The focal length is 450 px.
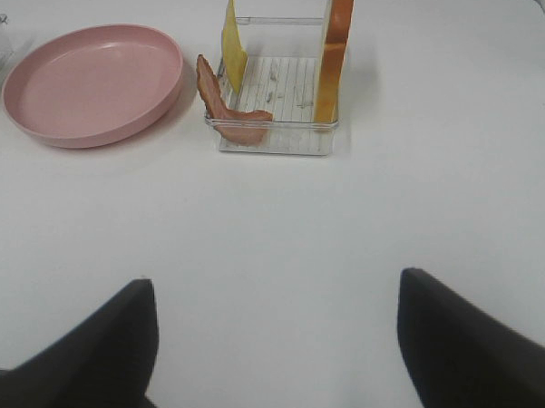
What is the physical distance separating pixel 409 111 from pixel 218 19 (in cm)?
30.7

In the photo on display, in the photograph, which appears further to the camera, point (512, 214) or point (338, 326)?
point (512, 214)

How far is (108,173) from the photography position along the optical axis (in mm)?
468

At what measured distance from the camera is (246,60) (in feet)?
1.863

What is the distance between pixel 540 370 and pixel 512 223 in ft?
1.243

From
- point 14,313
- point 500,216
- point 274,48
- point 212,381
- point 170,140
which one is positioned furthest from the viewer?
point 274,48

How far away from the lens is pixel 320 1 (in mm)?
653

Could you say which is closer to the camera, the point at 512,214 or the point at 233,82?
the point at 512,214

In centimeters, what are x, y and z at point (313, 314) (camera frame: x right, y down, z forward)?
(3.3, 8.8, 36.6)

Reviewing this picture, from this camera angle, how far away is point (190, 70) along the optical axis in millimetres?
568

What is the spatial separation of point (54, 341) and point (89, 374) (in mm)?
324

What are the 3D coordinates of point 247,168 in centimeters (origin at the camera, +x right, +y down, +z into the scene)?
(-2.6, -3.7, 46.4)

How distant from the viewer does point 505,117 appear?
0.493 meters

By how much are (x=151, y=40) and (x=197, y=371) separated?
417 millimetres

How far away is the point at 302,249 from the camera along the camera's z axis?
1.320 feet

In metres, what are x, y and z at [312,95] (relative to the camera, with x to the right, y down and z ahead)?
(0.047, -0.128, 0.529)

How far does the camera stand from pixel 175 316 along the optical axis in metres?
0.370

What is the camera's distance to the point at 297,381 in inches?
13.24

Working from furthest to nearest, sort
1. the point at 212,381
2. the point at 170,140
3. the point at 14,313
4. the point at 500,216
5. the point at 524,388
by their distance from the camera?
the point at 170,140, the point at 500,216, the point at 14,313, the point at 212,381, the point at 524,388

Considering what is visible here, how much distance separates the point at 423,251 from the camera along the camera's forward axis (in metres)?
0.396

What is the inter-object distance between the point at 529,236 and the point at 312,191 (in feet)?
0.634

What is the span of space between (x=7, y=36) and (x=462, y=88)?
60.6 centimetres

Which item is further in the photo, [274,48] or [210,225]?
[274,48]
